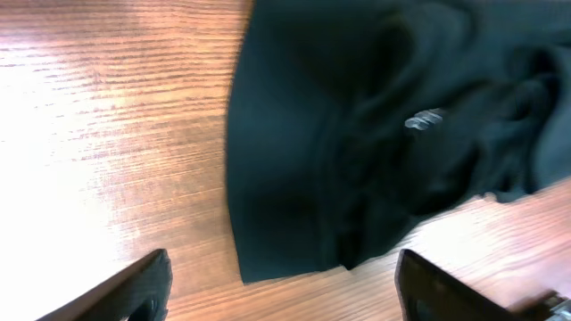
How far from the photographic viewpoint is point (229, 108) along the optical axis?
16.3cm

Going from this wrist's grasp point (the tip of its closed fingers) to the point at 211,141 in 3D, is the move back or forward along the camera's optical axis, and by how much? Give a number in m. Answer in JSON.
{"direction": "forward", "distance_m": 0.070}

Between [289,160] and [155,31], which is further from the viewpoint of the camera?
[289,160]

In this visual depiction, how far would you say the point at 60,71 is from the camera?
128 mm

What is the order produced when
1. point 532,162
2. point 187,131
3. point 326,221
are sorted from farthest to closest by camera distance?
point 532,162 → point 326,221 → point 187,131

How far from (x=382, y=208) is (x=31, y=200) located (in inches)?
8.81

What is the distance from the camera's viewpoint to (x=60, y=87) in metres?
0.130

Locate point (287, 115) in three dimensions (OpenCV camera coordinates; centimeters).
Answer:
(0.1, -2.8, 17.8)

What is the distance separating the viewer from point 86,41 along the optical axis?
12.8cm

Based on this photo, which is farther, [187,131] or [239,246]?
[239,246]

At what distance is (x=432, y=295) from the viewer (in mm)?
73

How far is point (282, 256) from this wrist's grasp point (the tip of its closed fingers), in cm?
12.4

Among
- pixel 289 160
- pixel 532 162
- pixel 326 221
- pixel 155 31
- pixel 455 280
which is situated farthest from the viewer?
pixel 532 162

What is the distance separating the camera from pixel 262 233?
0.200 meters

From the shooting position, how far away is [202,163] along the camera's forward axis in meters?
0.167

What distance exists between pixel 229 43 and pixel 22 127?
0.103 metres

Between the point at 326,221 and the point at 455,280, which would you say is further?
the point at 326,221

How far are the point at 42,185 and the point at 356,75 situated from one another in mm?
184

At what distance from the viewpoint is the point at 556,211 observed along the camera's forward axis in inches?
14.76

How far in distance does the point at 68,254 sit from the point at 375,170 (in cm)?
20.1

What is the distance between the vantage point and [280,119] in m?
0.178

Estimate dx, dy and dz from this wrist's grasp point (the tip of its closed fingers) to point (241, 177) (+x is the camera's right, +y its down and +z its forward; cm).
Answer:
(-2.7, -2.3, 8.5)

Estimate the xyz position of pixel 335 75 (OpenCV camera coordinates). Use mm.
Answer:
(31, -54, 182)

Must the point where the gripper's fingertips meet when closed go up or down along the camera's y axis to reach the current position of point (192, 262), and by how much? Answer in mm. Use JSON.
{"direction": "down", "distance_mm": 32}

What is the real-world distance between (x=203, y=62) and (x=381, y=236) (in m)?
0.191

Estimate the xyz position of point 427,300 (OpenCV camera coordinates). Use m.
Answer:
(0.037, 0.037, 0.075)
